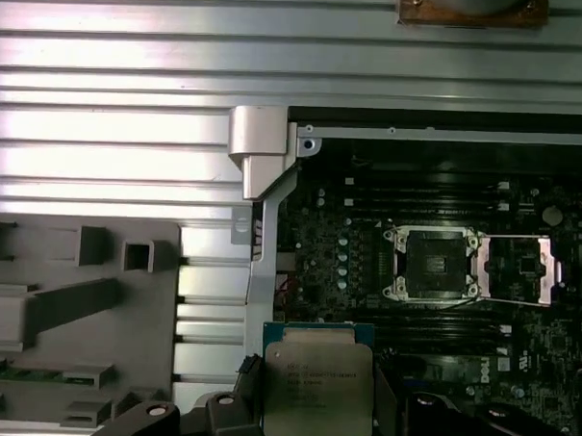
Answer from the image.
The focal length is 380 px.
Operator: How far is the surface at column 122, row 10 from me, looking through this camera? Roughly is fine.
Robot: Close to 41 centimeters.
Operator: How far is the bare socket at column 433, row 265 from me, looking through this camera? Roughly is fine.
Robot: Close to 37 centimeters.
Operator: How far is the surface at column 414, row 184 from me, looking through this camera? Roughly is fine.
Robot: Close to 37 centimeters.
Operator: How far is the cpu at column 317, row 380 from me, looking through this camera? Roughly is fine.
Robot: Close to 15 centimeters.
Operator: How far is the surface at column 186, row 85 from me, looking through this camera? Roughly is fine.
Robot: Close to 41 centimeters.
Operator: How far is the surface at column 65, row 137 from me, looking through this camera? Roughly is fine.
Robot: Close to 40 centimeters.
